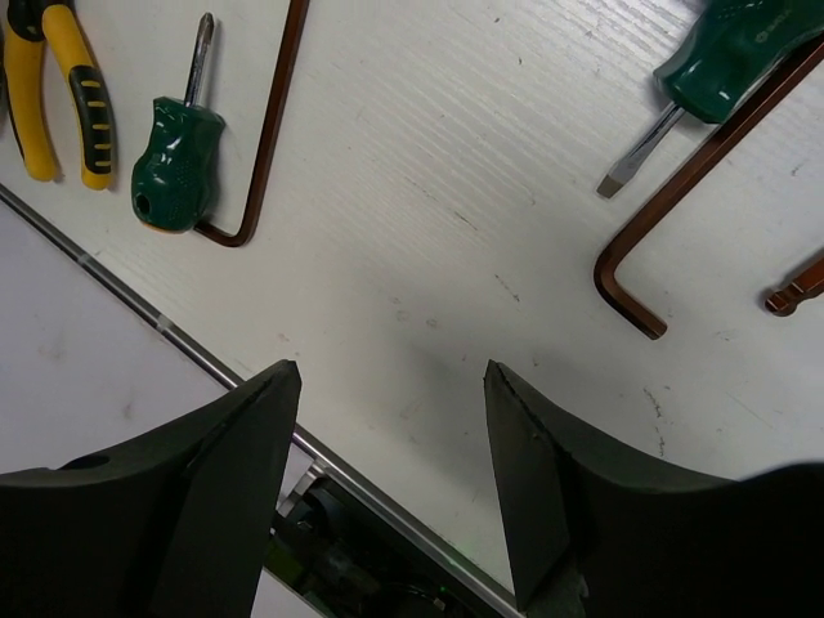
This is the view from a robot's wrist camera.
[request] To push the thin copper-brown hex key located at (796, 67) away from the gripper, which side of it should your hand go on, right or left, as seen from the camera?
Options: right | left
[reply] left
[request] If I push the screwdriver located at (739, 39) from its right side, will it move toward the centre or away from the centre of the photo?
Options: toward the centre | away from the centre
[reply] toward the centre
